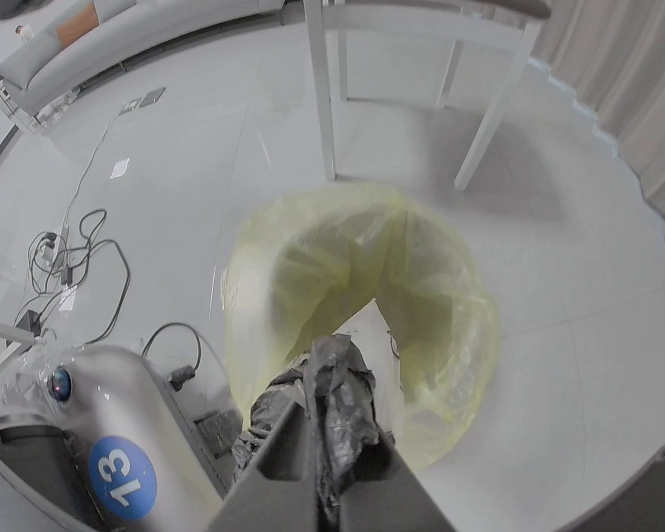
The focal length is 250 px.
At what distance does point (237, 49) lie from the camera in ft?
3.440

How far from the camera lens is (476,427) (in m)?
0.387

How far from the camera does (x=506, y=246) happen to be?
0.518 m

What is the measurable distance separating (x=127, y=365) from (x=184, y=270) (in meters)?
0.337

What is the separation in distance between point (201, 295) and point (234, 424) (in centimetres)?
28.8

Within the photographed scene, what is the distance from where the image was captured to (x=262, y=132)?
28.12 inches

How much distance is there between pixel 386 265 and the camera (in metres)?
0.326

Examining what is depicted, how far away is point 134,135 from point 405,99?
3.621 feet

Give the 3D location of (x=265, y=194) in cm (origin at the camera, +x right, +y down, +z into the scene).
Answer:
(-17.1, -18.3, 61.0)

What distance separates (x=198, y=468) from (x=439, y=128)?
0.932 meters

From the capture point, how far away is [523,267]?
0.497 m

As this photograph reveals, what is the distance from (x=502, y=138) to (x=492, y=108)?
0.389 meters

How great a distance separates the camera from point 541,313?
455 mm

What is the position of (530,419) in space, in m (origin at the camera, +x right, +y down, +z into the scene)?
(0.401, 0.311, 0.377)

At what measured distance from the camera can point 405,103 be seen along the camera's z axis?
0.731 meters

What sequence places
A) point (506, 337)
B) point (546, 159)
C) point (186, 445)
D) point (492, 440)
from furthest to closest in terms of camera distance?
point (546, 159) → point (506, 337) → point (492, 440) → point (186, 445)

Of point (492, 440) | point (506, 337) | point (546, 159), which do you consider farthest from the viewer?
point (546, 159)

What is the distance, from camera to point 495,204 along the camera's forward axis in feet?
1.847

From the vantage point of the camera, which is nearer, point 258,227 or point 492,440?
point 258,227

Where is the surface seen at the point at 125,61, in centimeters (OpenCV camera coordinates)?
(-156.4, -154.1, 116.4)

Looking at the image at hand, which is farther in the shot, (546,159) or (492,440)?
(546,159)

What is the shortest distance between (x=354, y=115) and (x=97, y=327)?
0.977 meters
